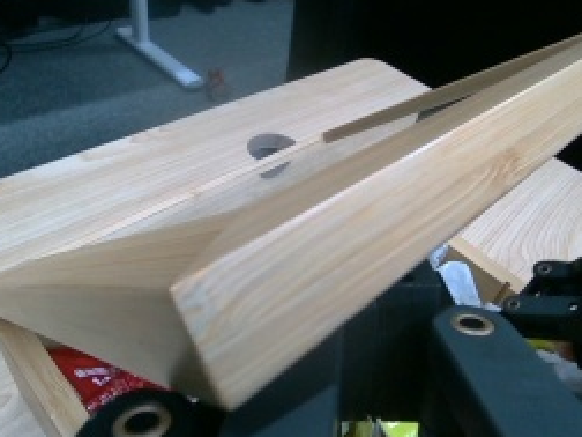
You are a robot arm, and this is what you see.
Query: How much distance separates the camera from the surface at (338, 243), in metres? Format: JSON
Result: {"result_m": 0.062}
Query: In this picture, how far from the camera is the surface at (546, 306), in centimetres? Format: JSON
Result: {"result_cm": 20.4}
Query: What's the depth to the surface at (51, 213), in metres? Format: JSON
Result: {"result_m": 0.370}
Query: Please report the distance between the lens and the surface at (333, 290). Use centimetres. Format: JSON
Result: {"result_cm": 6.2}
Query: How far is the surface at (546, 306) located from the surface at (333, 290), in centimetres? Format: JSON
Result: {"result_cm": 17.6}
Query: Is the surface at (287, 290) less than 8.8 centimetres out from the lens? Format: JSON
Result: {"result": true}
